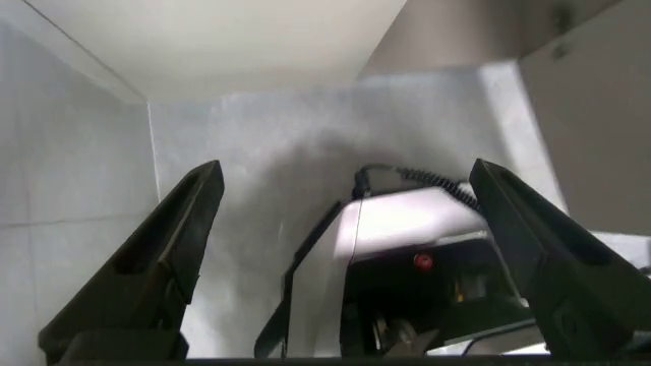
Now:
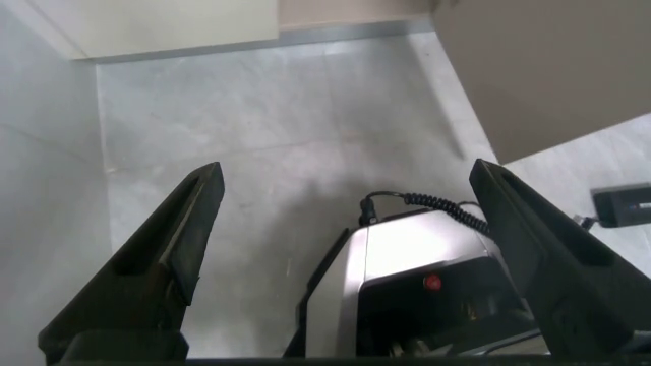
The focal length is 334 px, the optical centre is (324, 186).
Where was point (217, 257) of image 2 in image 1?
hidden
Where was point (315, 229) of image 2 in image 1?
hidden
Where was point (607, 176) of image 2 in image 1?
out of view
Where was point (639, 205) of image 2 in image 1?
out of view
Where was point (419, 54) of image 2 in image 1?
[488, 92]
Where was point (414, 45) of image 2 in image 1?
[483, 82]
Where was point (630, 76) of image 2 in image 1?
out of view
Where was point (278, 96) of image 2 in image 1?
[339, 139]
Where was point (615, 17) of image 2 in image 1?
out of view
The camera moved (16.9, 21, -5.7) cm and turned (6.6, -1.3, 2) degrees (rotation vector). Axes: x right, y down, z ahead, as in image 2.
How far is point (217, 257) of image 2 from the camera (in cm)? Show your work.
Match in image 1: hidden, so can't triangulate
Depth by eye ≈ 76.6 cm
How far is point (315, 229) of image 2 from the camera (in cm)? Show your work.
Match in image 1: hidden, so can't triangulate
Depth by eye ≈ 80.3 cm
